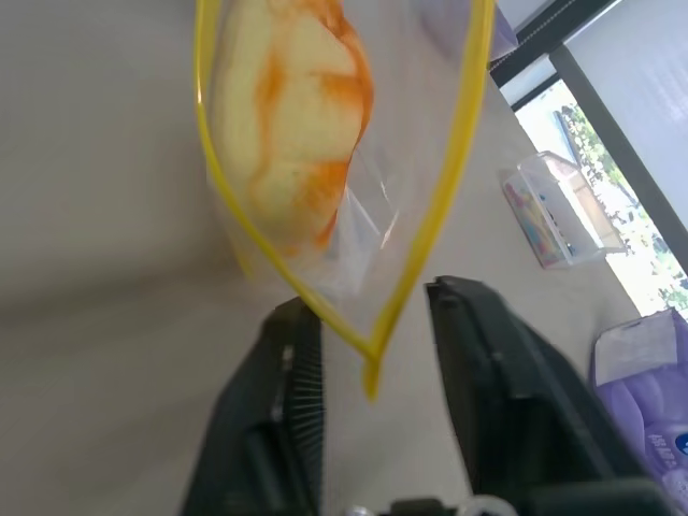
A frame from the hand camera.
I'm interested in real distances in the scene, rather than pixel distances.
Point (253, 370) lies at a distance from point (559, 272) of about 368 mm.
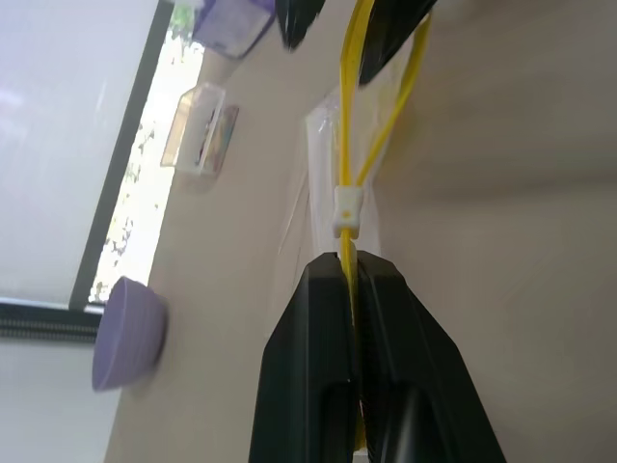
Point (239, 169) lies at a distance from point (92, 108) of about 457 mm.
